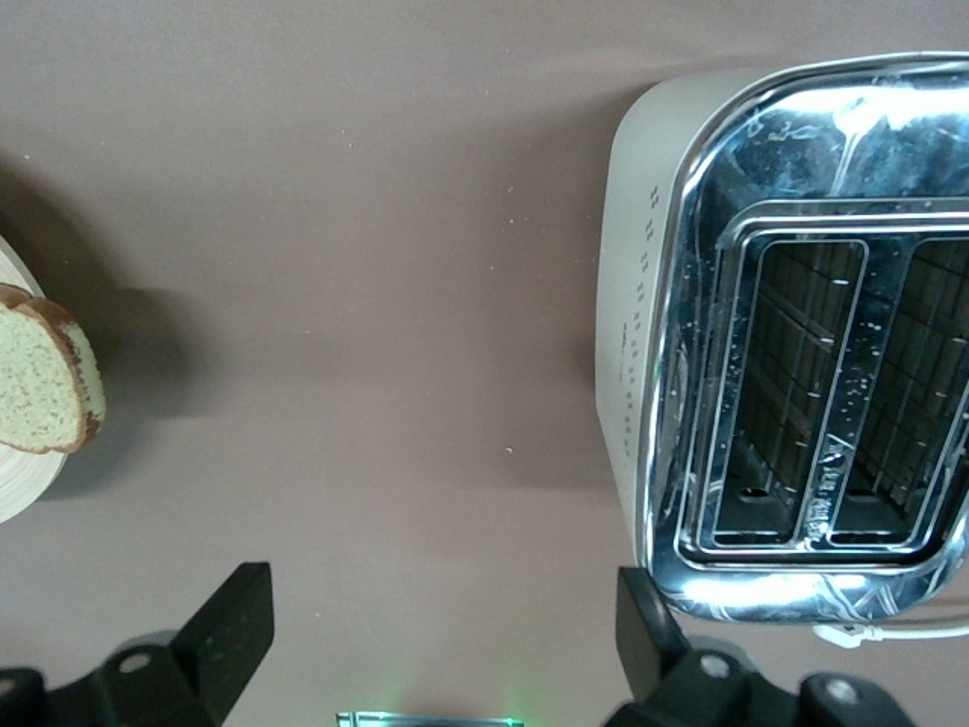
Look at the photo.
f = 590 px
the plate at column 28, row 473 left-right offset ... 33.6 cm to the left
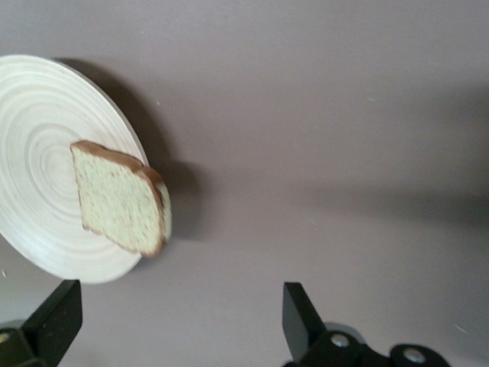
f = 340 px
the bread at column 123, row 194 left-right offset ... 7.9 cm to the left
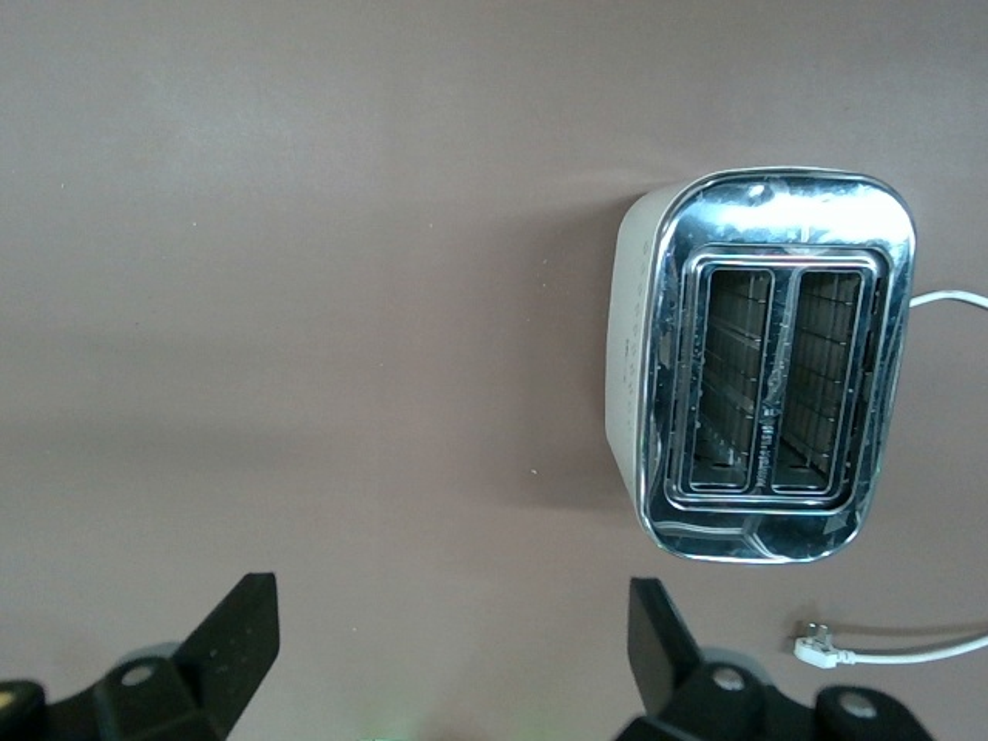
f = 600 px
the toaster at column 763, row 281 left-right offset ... 17.4 cm to the right
